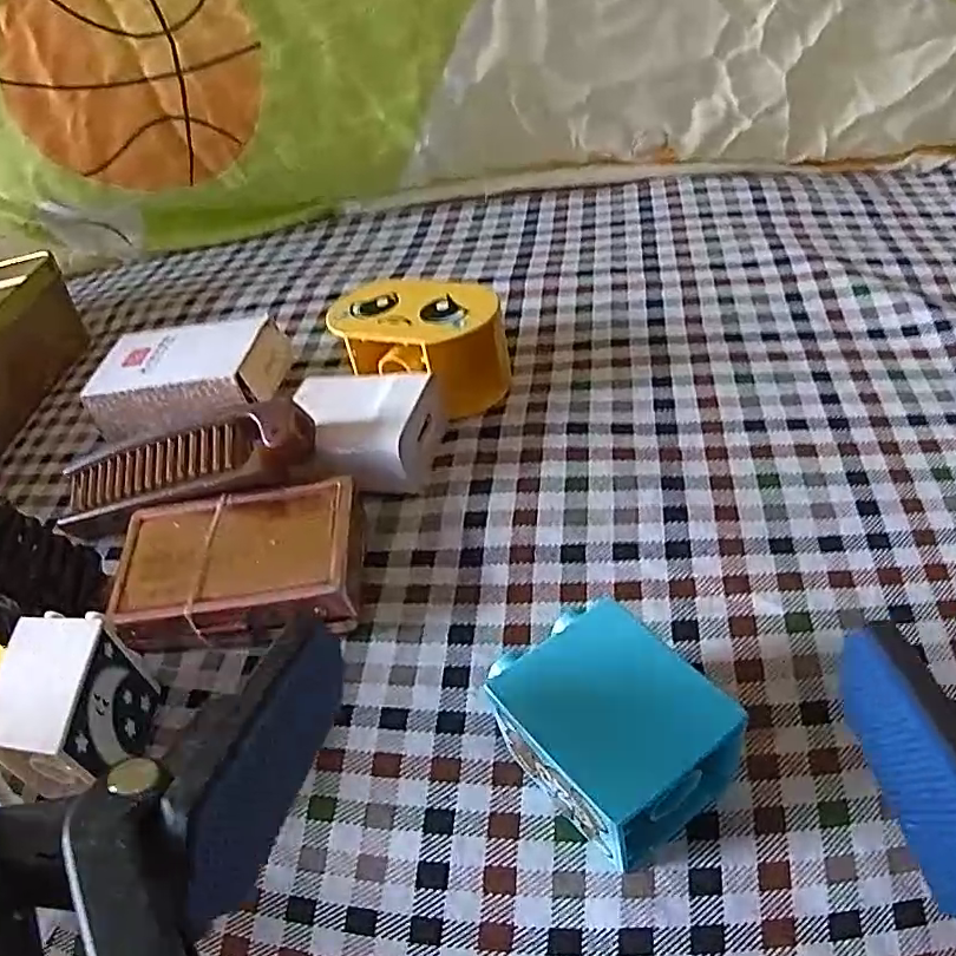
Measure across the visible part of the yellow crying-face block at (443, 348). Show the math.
Real size ≈ 5.4 cm
Opposite edges: (346, 348), (506, 348)
Size in pixels = 506 - 346 = 160 px
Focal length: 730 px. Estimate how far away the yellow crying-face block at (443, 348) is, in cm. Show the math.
Distance from the camera = focal length * real size / size in pixels = 730 * 5.4 / 160 = 24.6 cm
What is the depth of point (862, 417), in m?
0.223
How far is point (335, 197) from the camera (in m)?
0.353
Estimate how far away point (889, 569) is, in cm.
17.7
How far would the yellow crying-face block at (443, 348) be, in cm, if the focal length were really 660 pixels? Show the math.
Distance from the camera = focal length * real size / size in pixels = 660 * 5.4 / 160 = 22.3 cm
